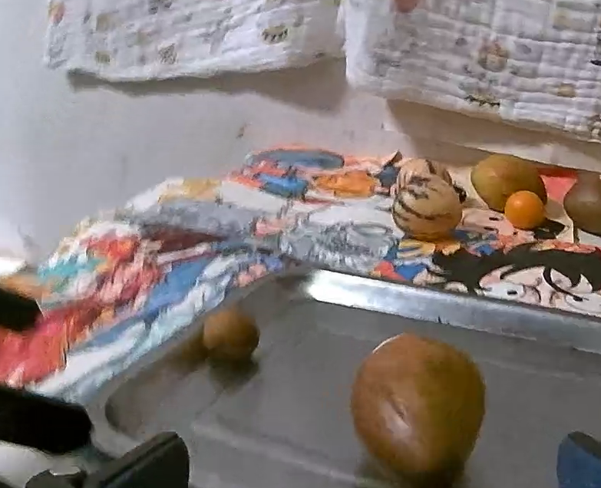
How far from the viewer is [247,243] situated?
45.2 cm

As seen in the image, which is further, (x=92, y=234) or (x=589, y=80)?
(x=589, y=80)

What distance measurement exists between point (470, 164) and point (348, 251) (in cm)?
24.2

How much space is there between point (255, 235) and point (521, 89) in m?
0.30

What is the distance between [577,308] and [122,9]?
70.0cm

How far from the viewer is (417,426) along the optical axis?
18.6cm

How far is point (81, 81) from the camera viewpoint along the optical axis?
0.84 meters

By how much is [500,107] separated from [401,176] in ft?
0.44

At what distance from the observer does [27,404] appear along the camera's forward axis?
0.513ft

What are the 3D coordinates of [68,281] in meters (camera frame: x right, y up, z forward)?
(-0.177, -0.025, 0.412)

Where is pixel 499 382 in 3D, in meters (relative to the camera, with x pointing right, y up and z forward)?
(0.101, -0.070, 0.275)

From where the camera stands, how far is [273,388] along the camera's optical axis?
0.28m

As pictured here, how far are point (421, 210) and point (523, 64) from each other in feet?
0.71

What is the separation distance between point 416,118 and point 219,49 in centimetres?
26.5

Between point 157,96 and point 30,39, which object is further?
point 30,39

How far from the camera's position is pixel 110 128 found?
84.5cm

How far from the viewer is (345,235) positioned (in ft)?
1.52

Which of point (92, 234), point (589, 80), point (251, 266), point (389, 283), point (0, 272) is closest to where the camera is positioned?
point (389, 283)

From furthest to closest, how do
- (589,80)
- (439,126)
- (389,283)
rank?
(439,126) > (589,80) > (389,283)

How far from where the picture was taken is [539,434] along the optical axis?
0.23 meters

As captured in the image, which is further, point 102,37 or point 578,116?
point 102,37

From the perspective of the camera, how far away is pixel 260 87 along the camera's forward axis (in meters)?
0.70

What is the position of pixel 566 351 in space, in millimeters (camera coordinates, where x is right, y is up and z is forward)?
(150, -59, 296)
